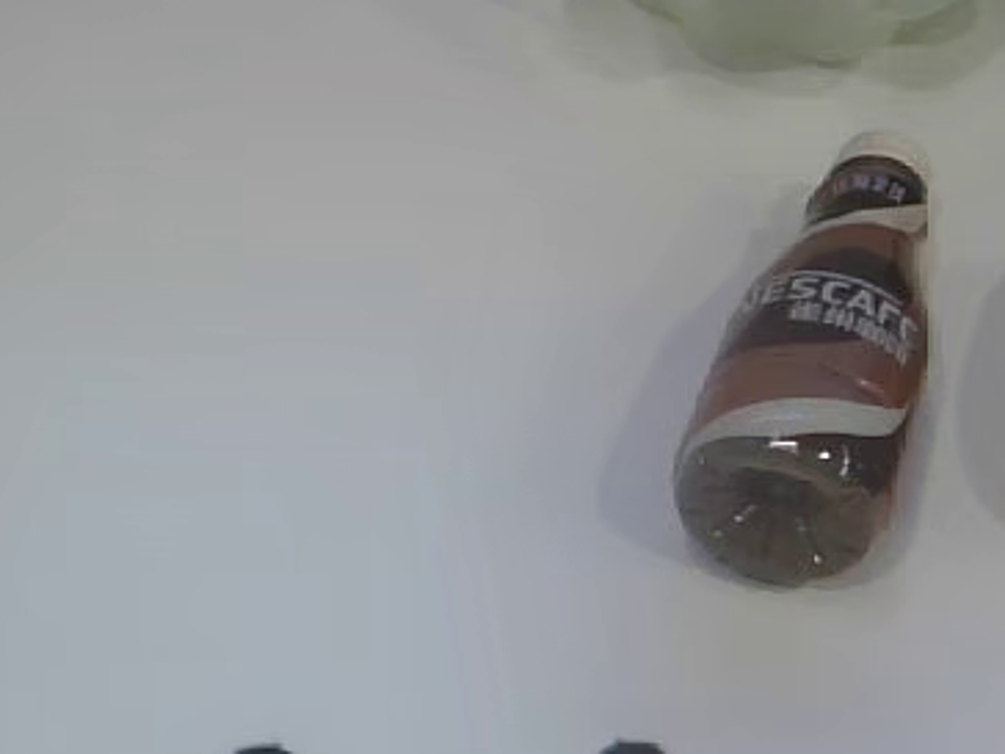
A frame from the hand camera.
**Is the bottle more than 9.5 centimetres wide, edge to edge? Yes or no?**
no

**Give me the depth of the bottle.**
about 34.9 centimetres

